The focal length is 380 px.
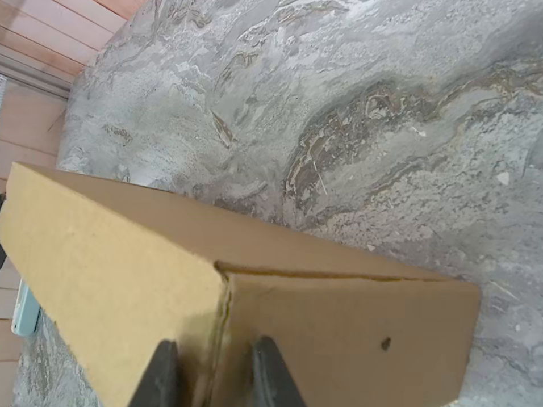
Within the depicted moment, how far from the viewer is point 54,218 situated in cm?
18.7

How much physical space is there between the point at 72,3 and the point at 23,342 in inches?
21.37

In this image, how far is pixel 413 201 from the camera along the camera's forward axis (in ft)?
0.770

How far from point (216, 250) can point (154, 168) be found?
353 mm

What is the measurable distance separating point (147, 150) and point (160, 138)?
3.0 cm

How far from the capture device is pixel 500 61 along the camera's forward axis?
215 mm

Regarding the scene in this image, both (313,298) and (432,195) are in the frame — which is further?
(432,195)

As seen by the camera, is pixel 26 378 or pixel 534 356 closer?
pixel 534 356

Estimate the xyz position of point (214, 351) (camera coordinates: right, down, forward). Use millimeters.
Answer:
(-14, 31, 92)

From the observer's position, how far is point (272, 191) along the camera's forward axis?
308 mm

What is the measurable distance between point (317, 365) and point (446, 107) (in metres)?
0.168

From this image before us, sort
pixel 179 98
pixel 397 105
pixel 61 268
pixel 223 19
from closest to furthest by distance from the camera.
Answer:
1. pixel 61 268
2. pixel 397 105
3. pixel 223 19
4. pixel 179 98

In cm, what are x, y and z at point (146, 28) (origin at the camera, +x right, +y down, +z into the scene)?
(-19.3, -25.2, 53.5)

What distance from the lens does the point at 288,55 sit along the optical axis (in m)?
0.320

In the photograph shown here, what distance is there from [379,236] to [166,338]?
6.64 inches

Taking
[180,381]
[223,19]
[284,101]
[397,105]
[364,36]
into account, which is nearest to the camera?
[180,381]

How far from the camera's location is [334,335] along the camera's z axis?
4.86 inches

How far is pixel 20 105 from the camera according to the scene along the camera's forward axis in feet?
2.389

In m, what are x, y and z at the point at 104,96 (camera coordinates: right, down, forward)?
(-0.288, -0.171, 0.602)

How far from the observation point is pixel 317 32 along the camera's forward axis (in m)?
0.303

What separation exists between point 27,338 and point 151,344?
656 mm

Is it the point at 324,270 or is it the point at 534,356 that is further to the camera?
the point at 534,356

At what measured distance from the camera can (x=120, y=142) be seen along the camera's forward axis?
520mm
